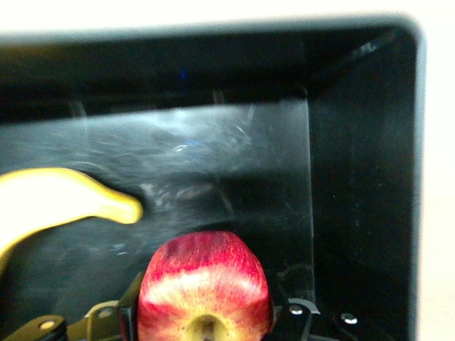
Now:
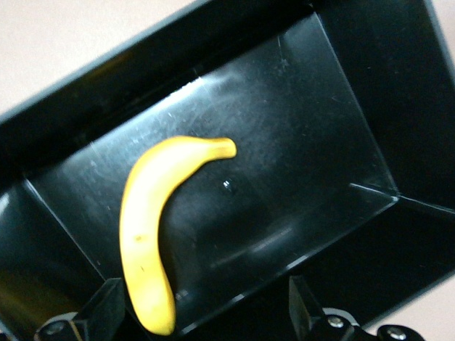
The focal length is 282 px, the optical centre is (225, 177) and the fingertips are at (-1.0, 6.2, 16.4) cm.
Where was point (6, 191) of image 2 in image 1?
out of view
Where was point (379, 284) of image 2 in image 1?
out of view
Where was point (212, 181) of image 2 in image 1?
[99, 237]
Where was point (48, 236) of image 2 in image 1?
out of view
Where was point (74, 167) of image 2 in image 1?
out of view
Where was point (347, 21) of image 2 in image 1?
[332, 133]
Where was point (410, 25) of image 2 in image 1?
[389, 184]
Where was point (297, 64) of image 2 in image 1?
[261, 149]
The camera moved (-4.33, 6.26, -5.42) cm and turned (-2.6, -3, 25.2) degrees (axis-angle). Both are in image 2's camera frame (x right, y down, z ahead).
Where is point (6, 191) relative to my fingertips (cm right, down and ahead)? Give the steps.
Match in image 1: out of view, so can't triangulate
Estimated depth ≈ 21.9 cm
Right of the camera ≈ -17.3 cm
Down from the camera ≈ 1.1 cm
From the fingertips = (right, down, depth) - fingertips = (-17.3, 1.1, 21.9) - (-1.0, 6.2, 16.4) = (-16.3, -5.1, 5.5) cm
Would closing now pinch that exact spot? no
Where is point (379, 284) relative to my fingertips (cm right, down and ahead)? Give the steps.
Match in image 1: out of view, so can't triangulate
Estimated depth ≈ 22.3 cm
Right of the camera = (x - centre x) · depth / focal length = (379 - 225) · 22.3 / 282 = 12.2 cm
Down from the camera = (y - centre y) · depth / focal length = (284 - 177) · 22.3 / 282 = 8.5 cm
From the fingertips = (right, down, depth) - fingertips = (12.2, 8.5, 22.3) - (-1.0, 6.2, 16.4) = (13.2, 2.3, 5.9) cm
Would closing now pinch that exact spot? no
